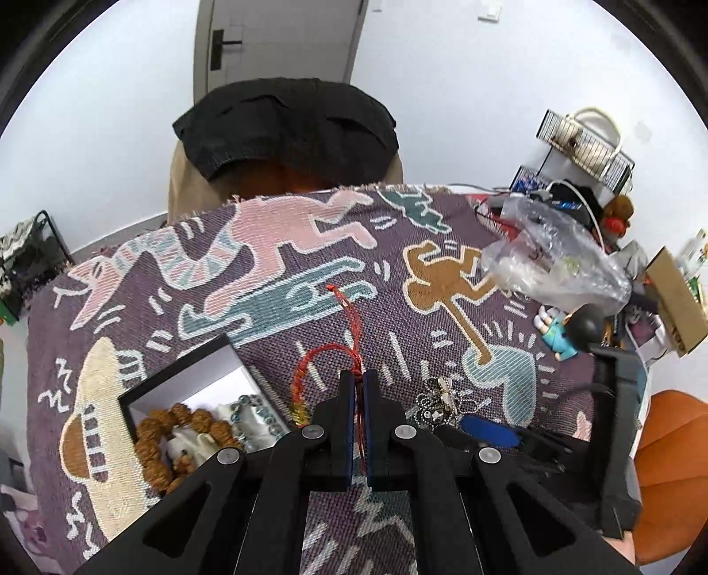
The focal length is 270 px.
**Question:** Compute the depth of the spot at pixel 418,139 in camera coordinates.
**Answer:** 1012 mm

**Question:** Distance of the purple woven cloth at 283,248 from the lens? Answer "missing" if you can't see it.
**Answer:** 324 mm

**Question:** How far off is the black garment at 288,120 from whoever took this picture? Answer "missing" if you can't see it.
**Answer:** 429 mm

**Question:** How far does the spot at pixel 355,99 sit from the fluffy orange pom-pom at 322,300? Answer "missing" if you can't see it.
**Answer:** missing

